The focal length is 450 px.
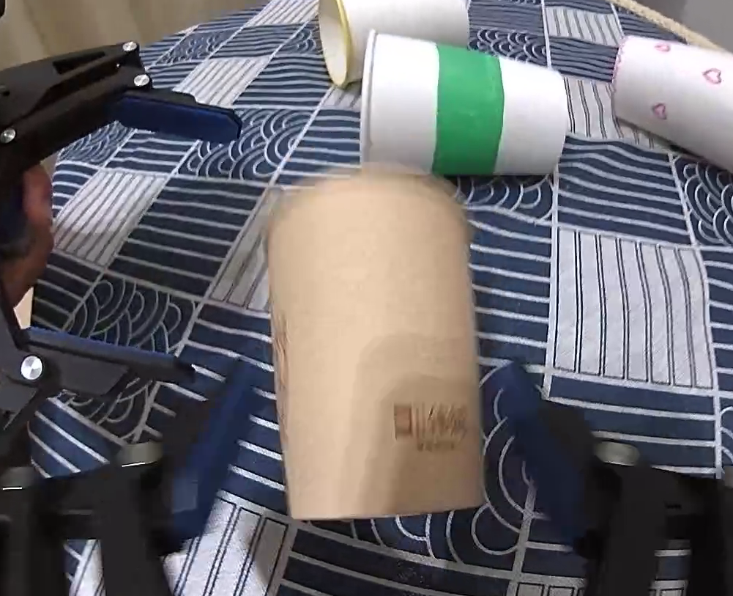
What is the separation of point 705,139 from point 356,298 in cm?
21.3

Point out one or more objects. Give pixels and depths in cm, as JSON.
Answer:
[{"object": "brown cup", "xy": [373, 350], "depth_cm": 9.5}]

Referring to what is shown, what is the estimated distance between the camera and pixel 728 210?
0.180 metres

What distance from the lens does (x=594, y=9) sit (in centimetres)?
32.6

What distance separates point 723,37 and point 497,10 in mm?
764

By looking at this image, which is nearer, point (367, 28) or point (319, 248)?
point (319, 248)

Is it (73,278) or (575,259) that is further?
(73,278)

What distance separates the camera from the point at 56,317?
19.7 centimetres

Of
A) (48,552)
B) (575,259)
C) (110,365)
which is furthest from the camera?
(575,259)

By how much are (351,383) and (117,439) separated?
0.409ft

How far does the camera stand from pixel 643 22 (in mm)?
308

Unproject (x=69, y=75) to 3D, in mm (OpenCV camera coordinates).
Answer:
(-125, -88, 141)

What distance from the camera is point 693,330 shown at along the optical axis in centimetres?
15.1

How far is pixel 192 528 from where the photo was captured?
2.72 inches

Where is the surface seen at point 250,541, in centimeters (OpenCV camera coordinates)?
(-3.9, 8.3, 13.3)

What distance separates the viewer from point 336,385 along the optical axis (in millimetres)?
95

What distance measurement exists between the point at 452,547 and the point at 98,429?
5.69 inches

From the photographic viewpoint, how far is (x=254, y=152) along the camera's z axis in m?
0.250
